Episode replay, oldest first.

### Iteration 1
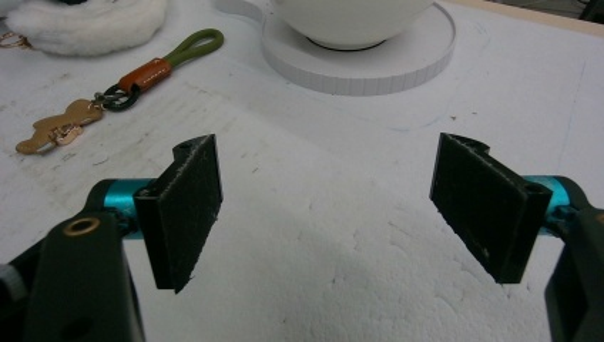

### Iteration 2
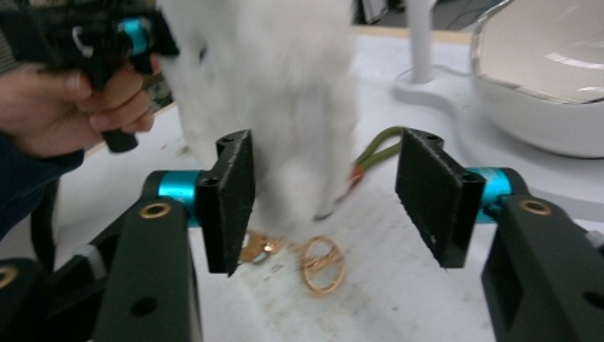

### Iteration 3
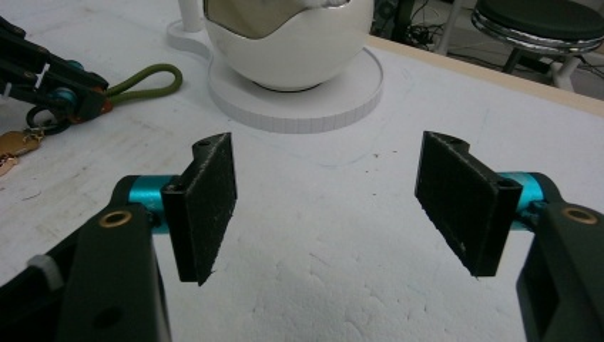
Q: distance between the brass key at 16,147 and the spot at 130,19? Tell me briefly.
Straight line: 0.251m.
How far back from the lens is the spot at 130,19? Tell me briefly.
Its depth is about 0.396m.
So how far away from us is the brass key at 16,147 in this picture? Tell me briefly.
It's roughly 0.219m from the lens.
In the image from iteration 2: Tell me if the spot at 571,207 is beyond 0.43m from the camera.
nope
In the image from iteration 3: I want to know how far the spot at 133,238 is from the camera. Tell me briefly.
I'd estimate 0.065m.
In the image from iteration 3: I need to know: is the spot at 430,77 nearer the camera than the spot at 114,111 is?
nope
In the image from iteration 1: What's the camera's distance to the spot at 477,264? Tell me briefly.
About 0.145m from the camera.
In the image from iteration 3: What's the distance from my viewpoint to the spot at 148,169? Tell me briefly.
0.217m or so.
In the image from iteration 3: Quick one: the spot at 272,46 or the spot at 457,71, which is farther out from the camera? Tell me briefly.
The spot at 457,71 is more distant.
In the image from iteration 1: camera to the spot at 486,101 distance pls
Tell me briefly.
The camera is 0.217m from the spot at 486,101.
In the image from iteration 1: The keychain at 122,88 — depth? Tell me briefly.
Estimated at 0.234m.
